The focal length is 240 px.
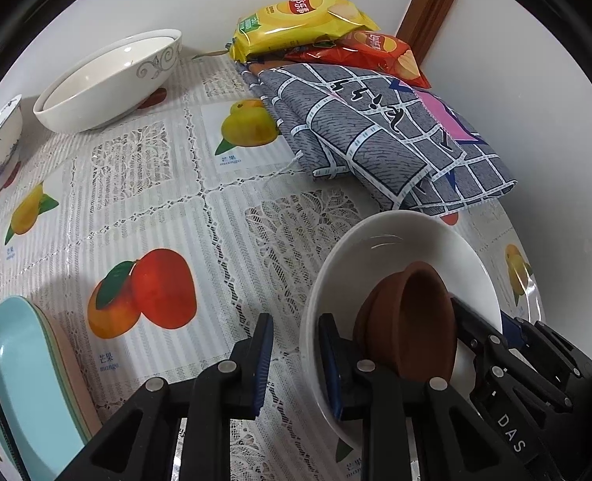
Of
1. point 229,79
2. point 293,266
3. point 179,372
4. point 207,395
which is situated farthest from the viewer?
point 229,79

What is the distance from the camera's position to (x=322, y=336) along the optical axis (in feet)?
0.284

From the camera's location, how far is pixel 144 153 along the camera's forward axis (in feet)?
0.559

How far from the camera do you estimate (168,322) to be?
0.402 feet

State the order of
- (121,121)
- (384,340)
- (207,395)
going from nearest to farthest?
1. (207,395)
2. (384,340)
3. (121,121)

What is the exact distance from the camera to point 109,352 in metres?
0.105

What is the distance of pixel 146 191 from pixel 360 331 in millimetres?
172

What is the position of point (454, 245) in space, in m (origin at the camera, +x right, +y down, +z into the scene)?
(0.091, 0.001, 0.118)

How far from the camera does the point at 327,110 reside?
0.149 meters

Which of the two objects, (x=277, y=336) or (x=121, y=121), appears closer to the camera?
(x=277, y=336)

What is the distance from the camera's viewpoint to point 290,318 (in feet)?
0.452

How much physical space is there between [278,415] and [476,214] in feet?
0.898

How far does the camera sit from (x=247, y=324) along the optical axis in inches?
5.19

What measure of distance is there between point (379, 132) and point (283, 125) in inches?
3.59

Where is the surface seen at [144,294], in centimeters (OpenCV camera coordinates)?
(-9.5, 3.2, 12.6)

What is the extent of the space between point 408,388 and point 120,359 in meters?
0.155

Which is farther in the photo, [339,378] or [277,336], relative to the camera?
[277,336]

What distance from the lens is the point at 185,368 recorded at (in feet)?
0.371

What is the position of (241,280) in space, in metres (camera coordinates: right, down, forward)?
(-0.033, 0.024, 0.142)

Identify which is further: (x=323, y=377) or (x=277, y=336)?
(x=277, y=336)

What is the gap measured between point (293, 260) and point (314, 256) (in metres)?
0.014

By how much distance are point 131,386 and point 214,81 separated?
311mm

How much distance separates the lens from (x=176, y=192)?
6.29 inches
